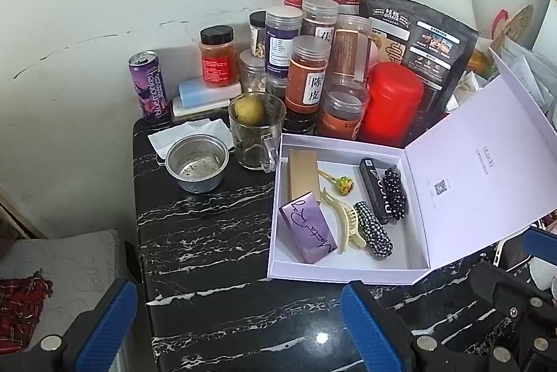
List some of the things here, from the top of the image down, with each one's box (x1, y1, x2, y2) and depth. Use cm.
- clear spice jar: [264, 6, 302, 79], 38.8 cm
- clear spice jar: [249, 11, 266, 58], 45.7 cm
- clear spice jar: [328, 14, 372, 82], 38.4 cm
- clear spice jar: [199, 25, 239, 87], 49.4 cm
- clear spice jar: [285, 36, 331, 114], 38.9 cm
- clear spice jar: [239, 49, 266, 93], 52.3 cm
- purple drink can: [129, 51, 171, 124], 48.1 cm
- red plastic container: [358, 62, 424, 147], 41.0 cm
- clear spice jar: [316, 77, 369, 140], 43.9 cm
- glass mug: [229, 92, 286, 173], 52.2 cm
- metal bowl: [165, 134, 229, 194], 51.0 cm
- brown cardboard box: [288, 149, 321, 202], 43.8 cm
- purple box: [280, 192, 337, 264], 39.4 cm

